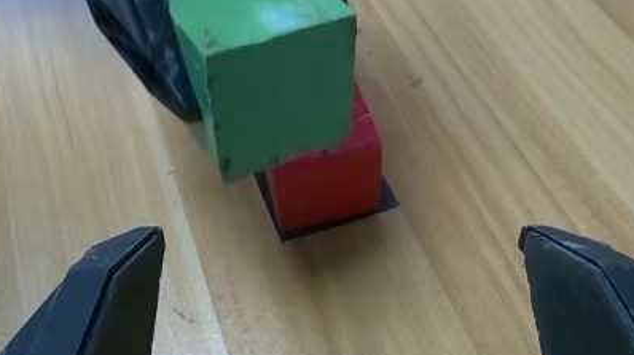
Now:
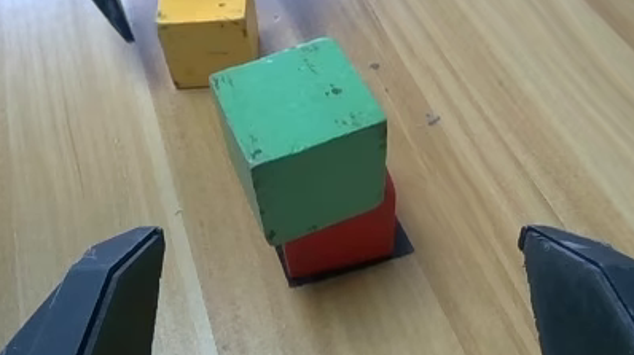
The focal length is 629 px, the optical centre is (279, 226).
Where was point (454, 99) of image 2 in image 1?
[436, 61]
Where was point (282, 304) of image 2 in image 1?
[273, 256]
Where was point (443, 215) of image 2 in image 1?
[427, 171]
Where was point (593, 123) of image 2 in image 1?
[568, 83]
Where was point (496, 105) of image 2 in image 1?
[476, 67]
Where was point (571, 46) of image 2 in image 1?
[547, 11]
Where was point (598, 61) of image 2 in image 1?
[573, 24]
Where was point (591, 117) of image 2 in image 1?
[567, 77]
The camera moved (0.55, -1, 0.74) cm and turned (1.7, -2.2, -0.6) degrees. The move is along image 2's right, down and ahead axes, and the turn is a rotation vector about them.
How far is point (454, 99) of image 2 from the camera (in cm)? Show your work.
Match in image 1: (436, 61)
Lens distortion: small
Without the rotation = (436, 61) rotated by (-1.7, 2.2, 0.6) degrees = (462, 81)
Shift in y = 81 − 99 = -18 px
Pixels from centre = 81 − 226 = -145 px
Depth = (focal length × move down − pixels from centre × move ahead) ÷ shift = (629 × (-1) − (-145) × 0.74) ÷ (-18) = (-629 − (-107.3)) ÷ (-18) = -521.7 ÷ (-18) = 29.0 cm
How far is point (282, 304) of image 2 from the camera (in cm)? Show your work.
Match in image 1: (273, 256)
Lens distortion: small
Without the rotation = (273, 256) rotated by (-1.7, 2.2, 0.6) degrees = (297, 275)
Shift in y = 275 − 304 = -29 px
Pixels from centre = 275 − 226 = 49 px
Depth = (focal length × move down − pixels from centre × move ahead) ÷ shift = (629 × (-1) − 49 × 0.74) ÷ (-29) = (-629 − 36.26) ÷ (-29) = -665.26 ÷ (-29) = 22.9 cm
